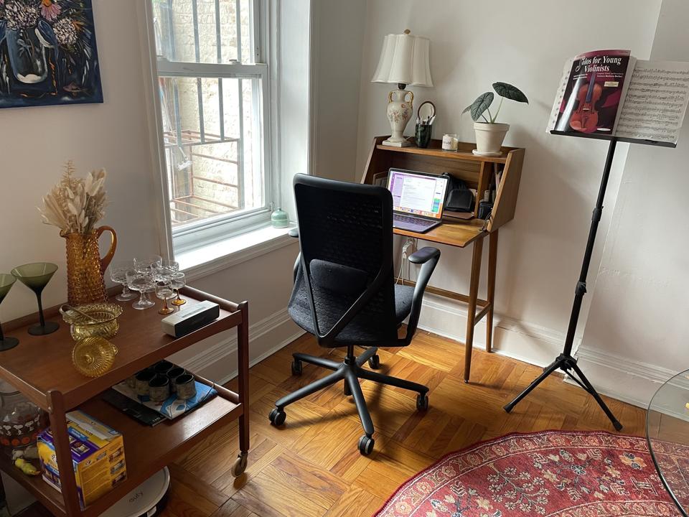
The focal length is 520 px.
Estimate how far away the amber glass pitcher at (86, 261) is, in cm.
154.3
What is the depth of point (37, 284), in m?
1.485
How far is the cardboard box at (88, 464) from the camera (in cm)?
137.6
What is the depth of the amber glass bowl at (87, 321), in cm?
143.0
